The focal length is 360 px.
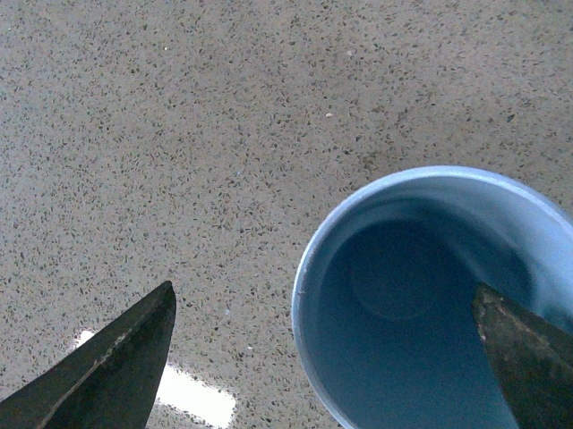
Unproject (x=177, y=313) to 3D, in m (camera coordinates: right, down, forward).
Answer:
(-0.065, 0.056, 0.215)

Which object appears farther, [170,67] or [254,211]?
[170,67]

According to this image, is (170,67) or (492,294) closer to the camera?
(492,294)

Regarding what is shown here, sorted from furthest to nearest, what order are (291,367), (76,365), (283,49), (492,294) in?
(283,49), (291,367), (492,294), (76,365)

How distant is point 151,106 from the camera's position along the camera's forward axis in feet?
0.765

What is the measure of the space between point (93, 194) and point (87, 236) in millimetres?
28

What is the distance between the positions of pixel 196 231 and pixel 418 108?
5.82 inches

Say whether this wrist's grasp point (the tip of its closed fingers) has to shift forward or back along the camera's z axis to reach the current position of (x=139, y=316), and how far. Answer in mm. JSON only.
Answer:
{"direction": "back", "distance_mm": 20}

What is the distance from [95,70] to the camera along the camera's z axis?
244 mm

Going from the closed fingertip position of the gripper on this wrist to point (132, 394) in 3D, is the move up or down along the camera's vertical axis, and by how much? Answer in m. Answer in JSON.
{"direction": "down", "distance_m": 0.017}

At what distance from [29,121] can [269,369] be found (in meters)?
0.233

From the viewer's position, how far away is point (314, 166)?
0.681 feet

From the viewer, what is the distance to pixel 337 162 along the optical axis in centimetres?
20.5

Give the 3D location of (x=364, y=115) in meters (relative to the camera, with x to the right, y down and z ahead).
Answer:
(0.045, -0.060, 0.205)

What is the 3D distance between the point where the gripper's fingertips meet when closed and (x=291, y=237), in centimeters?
10.5

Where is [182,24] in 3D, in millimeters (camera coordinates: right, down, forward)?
(-69, -130, 236)

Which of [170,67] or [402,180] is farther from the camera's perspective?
[170,67]

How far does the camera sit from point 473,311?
0.332 ft

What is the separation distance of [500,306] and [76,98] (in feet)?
0.891

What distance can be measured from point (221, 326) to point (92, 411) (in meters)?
0.148

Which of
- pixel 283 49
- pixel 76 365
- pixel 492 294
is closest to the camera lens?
pixel 76 365

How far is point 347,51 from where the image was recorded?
212mm

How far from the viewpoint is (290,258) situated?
0.672 feet

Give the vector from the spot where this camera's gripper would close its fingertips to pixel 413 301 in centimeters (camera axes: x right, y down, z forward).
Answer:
(5.8, 2.2, 8.7)

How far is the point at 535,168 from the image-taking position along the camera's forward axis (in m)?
0.185

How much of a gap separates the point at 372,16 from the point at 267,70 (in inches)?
2.74

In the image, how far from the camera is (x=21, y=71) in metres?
0.252
